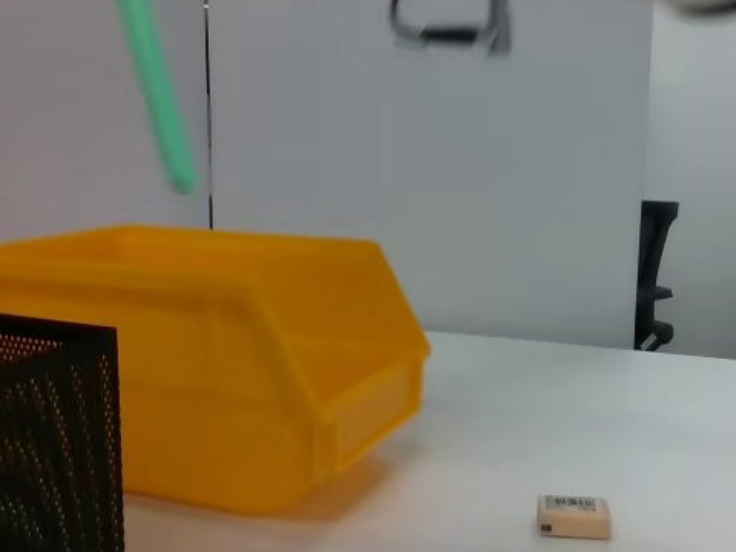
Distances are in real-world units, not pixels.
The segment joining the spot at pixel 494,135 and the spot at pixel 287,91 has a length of 19.8 centimetres.
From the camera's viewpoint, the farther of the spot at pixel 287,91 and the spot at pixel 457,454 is the spot at pixel 287,91.
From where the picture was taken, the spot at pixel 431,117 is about 84.1 centimetres away.
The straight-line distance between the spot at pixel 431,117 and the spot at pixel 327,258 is 33.8 centimetres.
